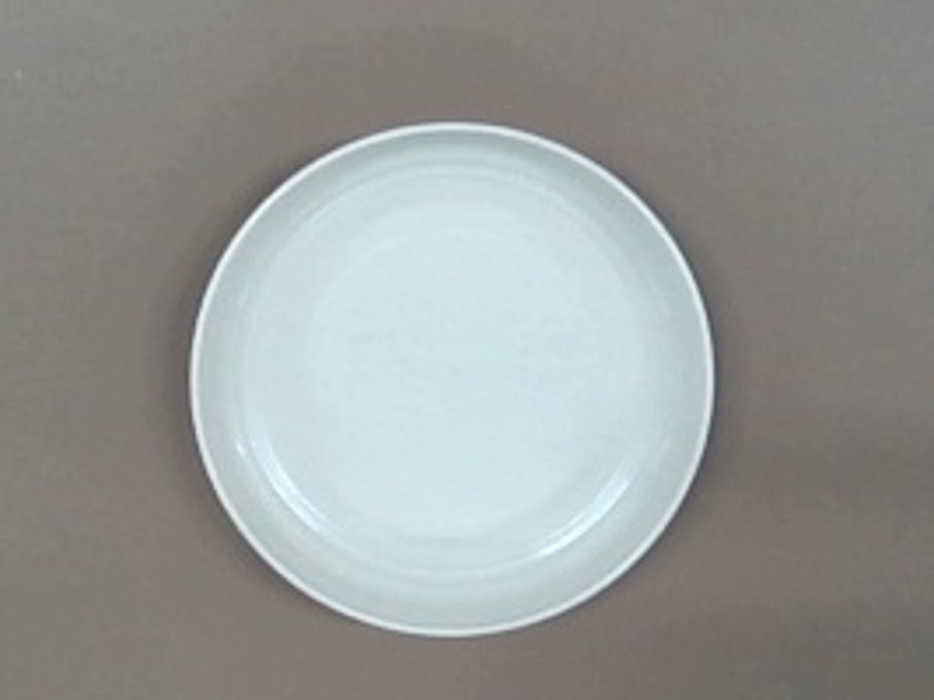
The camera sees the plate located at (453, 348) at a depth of 53.2 centimeters.
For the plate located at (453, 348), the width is 19.8 centimeters.
